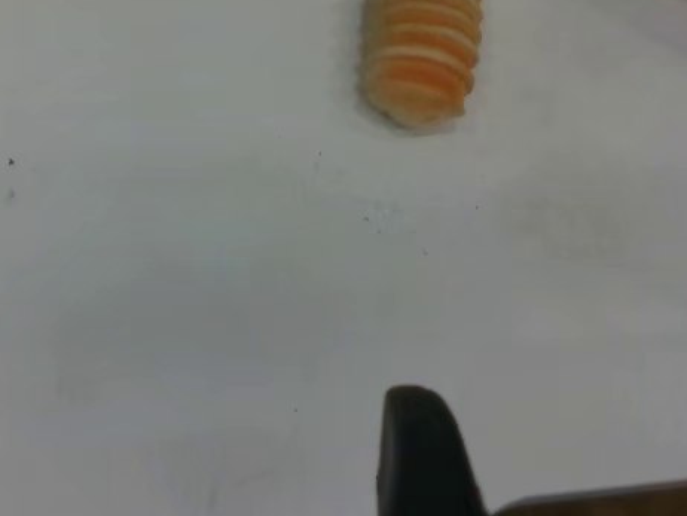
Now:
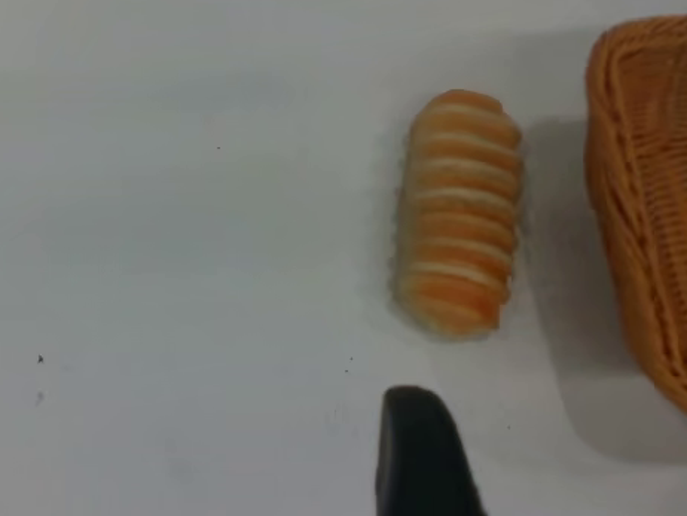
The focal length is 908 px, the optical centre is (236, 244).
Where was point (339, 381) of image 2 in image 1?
[308, 174]
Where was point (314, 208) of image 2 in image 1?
[280, 22]
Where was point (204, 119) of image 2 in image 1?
out of view
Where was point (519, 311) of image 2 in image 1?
[485, 109]
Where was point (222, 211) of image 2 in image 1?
[189, 26]
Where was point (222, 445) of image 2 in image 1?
[192, 233]
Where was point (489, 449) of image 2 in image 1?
[458, 231]
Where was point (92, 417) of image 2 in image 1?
[62, 209]
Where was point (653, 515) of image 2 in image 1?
[622, 285]
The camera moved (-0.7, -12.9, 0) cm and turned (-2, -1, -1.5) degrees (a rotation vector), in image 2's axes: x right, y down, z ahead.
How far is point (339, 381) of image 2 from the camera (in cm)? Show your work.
In image 1: (308, 174)
Lens distortion: small
Without the rotation = (308, 174) rotated by (2, 1, 1.5) degrees = (326, 144)
Parallax in y = 144 - 381 = -237 px
Pixels from centre = 144 - 244 = -100 px
Depth = (focal length * move down - pixels from centre * move ahead) / parallax = (908 * (-12.9) - (-100) * 0) / (-237) = (-11713.2 - 0) / (-237) = -11713.2 / (-237) = 49.4 cm
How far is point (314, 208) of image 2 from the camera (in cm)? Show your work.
In image 1: (280, 22)
Lens distortion: small
Without the rotation = (280, 22) rotated by (2, 1, 1.5) degrees = (303, -11)
Parallax in y = -11 - 208 = -219 px
Pixels from centre = -11 - 244 = -255 px
Depth = (focal length * move down - pixels from centre * move ahead) / parallax = (908 * (-12.9) - (-255) * 0) / (-219) = (-11713.2 - 0) / (-219) = -11713.2 / (-219) = 53.5 cm
